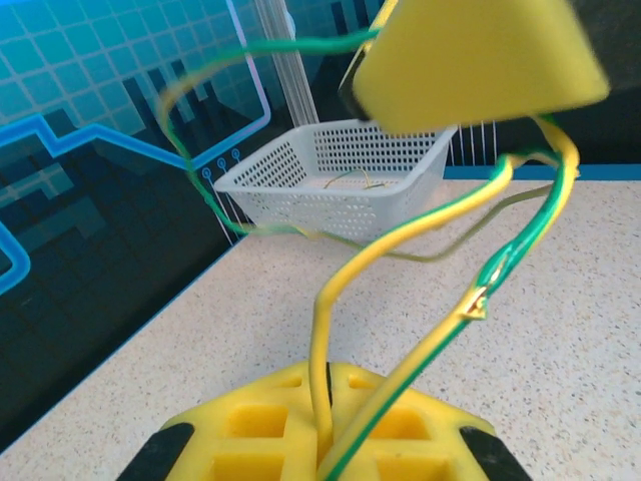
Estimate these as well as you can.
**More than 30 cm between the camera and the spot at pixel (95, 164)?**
Yes.

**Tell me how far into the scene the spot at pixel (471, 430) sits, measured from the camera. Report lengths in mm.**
62 mm.

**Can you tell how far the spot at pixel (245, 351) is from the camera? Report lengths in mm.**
452 mm.

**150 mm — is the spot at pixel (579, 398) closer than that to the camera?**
No.

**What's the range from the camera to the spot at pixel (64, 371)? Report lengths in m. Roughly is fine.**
0.50 m.

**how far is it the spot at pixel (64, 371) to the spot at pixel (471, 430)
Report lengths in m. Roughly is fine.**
0.58 m.

